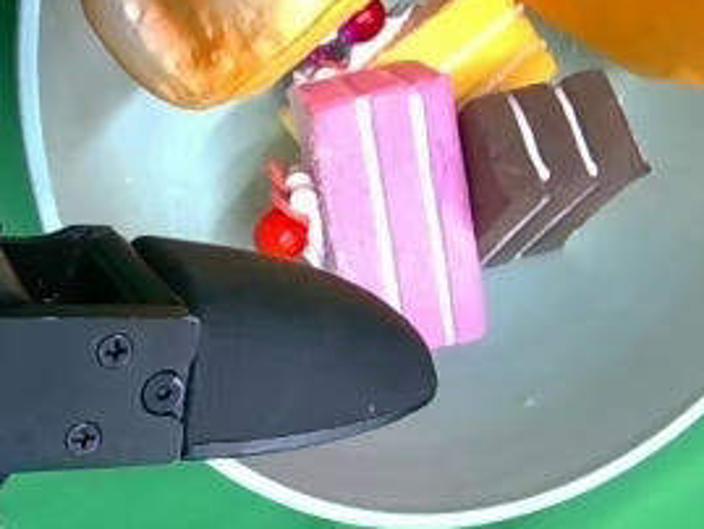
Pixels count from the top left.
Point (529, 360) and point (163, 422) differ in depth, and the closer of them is point (163, 422).
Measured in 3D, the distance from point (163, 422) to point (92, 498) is 18.9 cm.
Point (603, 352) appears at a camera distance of 27.4 cm.
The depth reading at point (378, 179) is 23.6 cm.
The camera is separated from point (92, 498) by 29.1 cm.
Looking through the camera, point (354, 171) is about 23.4 cm away.
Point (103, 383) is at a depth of 11.0 cm.
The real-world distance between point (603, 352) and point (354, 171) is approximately 8.4 cm.
